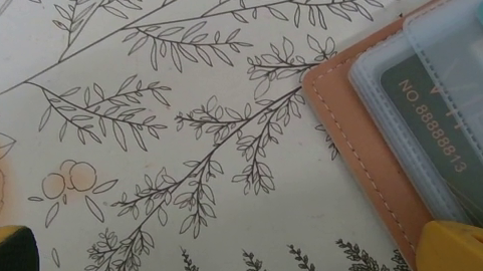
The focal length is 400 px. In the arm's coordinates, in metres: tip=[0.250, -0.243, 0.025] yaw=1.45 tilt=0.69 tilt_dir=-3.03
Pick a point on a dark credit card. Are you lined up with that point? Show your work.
Dark credit card: at (408, 85)
Where the gripper would land if lowered straight down: (238, 234)
Gap right in the image: about 0.047 m
Gap up in the image: about 0.038 m
Image right, in the arm's axes = (cos(yaw), sin(yaw)) = (cos(1.45), sin(1.45)) = (0.121, 0.993)
Image up, in the arm's axes = (-sin(yaw), cos(yaw)) = (-0.993, 0.121)
Move = gap right * image right + gap up * image up = 0.047 * (0.121, 0.993) + 0.038 * (-0.993, 0.121) = (-0.032, 0.051) m
Goal = tip + move = (0.250, -0.243) + (-0.032, 0.051) = (0.218, -0.192) m
Distance to move = sqrt((-0.032)^2 + 0.051^2) = 0.060 m
Lined up (within 0.02 m)? 0.060 >= 0.02, so no
